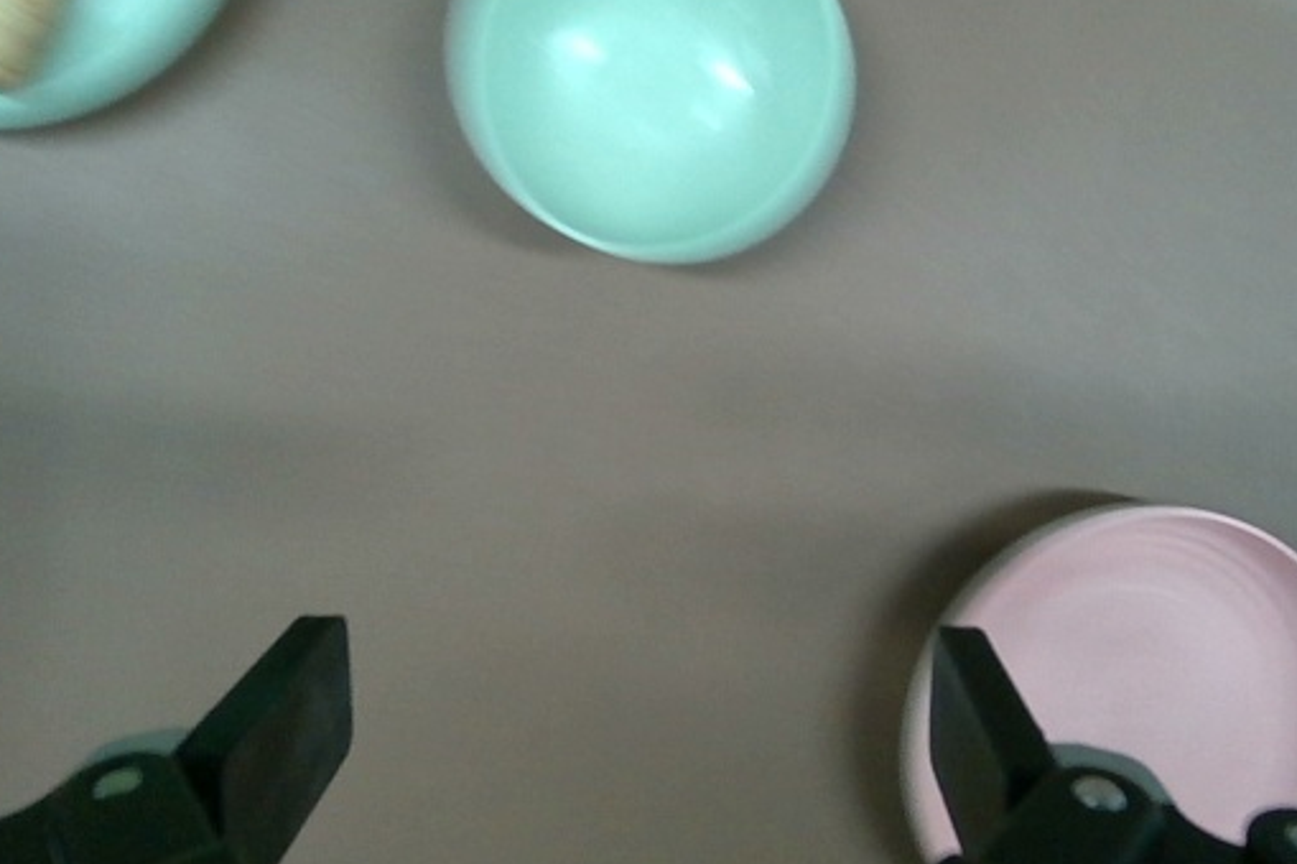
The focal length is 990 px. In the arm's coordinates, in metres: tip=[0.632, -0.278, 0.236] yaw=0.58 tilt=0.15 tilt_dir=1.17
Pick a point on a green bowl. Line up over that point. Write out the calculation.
Green bowl: pixel (653, 52)
Going straight down, the gripper lands at: (605, 458)
Offset right in the image: about 0.020 m
Offset up in the image: about 0.159 m
Image right, in the arm's axes = (cos(yaw), sin(yaw)) = (cos(0.58), sin(0.58)) = (0.836, 0.548)
Image up, in the arm's axes = (-sin(yaw), cos(yaw)) = (-0.548, 0.836)
Move = offset right * image right + offset up * image up = 0.020 * (0.836, 0.548) + 0.159 * (-0.548, 0.836) = (-0.070, 0.144) m
Target = tip + move = (0.632, -0.278) + (-0.070, 0.144) = (0.562, -0.134) m
Length of the move = sqrt((-0.070)^2 + 0.144^2) = 0.160 m
Lined up already (within 0.02 m)? 0.160 >= 0.02, so no
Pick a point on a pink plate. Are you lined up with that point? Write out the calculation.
Pink plate: pixel (1163, 635)
Going straight down, the gripper lands at: (605, 458)
Offset right in the image: about 0.230 m
Offset up in the image: about -0.080 m
Image right, in the arm's axes = (cos(yaw), sin(yaw)) = (cos(0.58), sin(0.58)) = (0.836, 0.548)
Image up, in the arm's axes = (-sin(yaw), cos(yaw)) = (-0.548, 0.836)
Move = offset right * image right + offset up * image up = 0.230 * (0.836, 0.548) + (-0.080) * (-0.548, 0.836) = (0.236, 0.059) m
Target = tip + move = (0.632, -0.278) + (0.236, 0.059) = (0.868, -0.219) m
Length of the move = sqrt(0.236^2 + 0.059^2) = 0.243 m
Lined up (within 0.02 m)? 0.243 >= 0.02, so no
